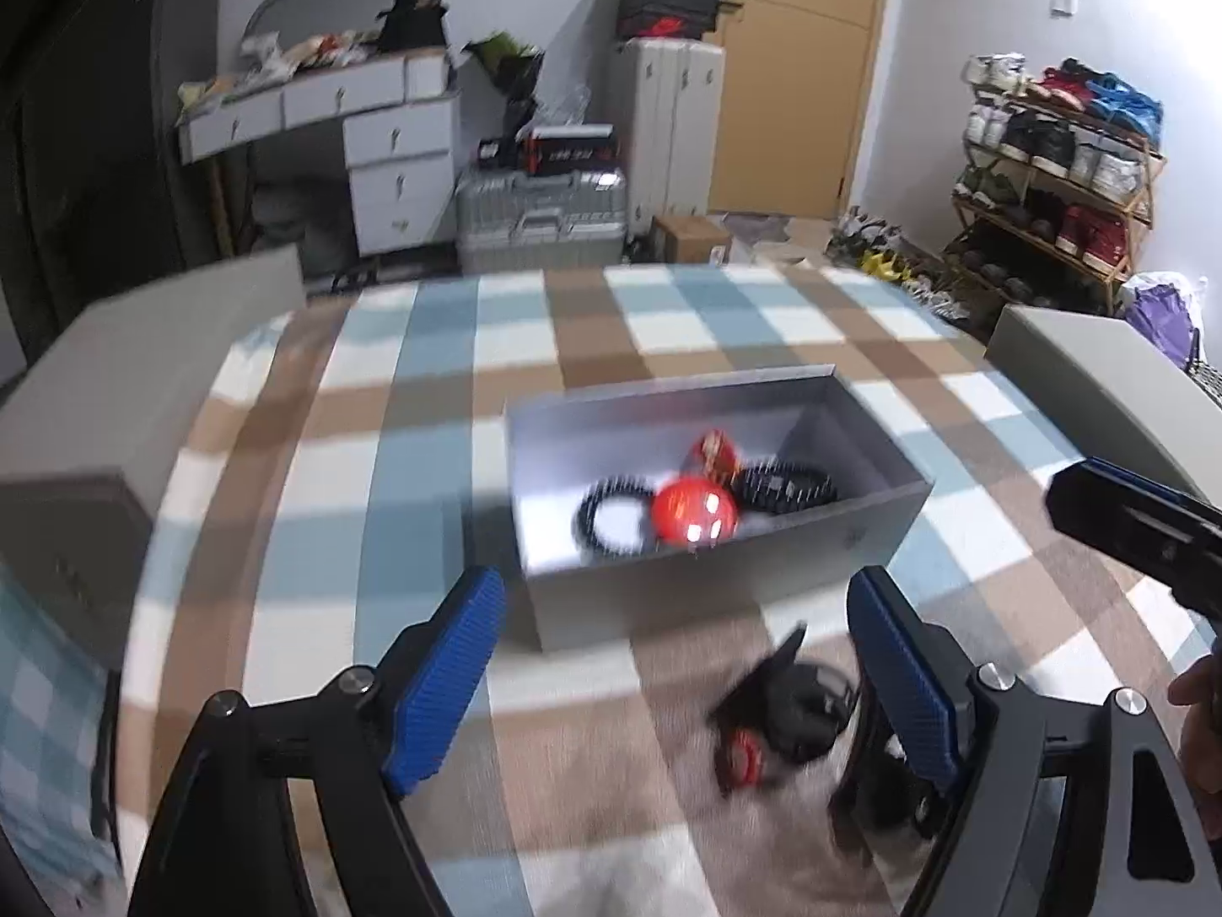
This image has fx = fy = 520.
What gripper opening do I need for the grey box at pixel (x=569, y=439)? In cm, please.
11.5 centimeters

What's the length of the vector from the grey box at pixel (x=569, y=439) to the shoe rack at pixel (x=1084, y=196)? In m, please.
1.601 meters

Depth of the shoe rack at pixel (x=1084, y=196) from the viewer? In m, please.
1.015 meters

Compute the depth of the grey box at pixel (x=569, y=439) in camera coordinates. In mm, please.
253 millimeters

